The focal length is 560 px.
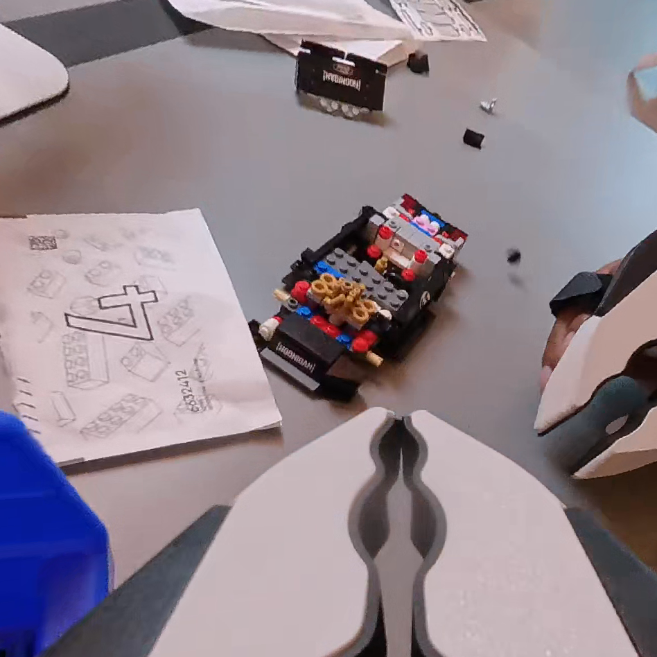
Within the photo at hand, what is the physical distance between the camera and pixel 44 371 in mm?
246

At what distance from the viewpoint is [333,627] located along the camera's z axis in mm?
66

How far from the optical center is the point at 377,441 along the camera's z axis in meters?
0.110

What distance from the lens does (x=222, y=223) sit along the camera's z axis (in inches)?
13.63

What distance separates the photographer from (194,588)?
2.97 inches

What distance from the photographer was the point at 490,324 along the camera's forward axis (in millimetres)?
347

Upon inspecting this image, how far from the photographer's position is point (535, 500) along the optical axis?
0.089 m

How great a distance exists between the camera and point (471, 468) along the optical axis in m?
0.099

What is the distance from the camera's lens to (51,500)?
0.466 ft
